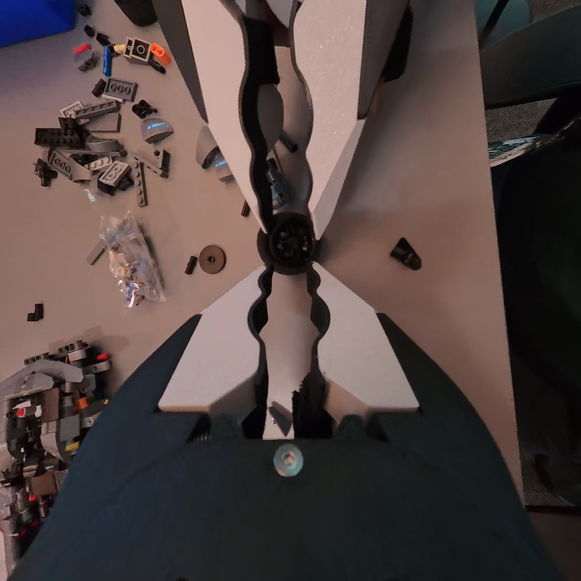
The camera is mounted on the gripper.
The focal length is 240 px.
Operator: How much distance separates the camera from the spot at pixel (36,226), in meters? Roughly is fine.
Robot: From the viewpoint of this photo, the spot at pixel (36,226) is 0.25 meters away.
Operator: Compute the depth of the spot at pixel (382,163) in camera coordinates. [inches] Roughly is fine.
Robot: The distance between the lens and the spot at pixel (382,163) is 7 inches.
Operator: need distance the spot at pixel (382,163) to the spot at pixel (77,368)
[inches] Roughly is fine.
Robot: From the spot at pixel (382,163) to the spot at pixel (77,368) it is 11 inches.
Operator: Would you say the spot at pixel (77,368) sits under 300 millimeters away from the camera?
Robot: yes
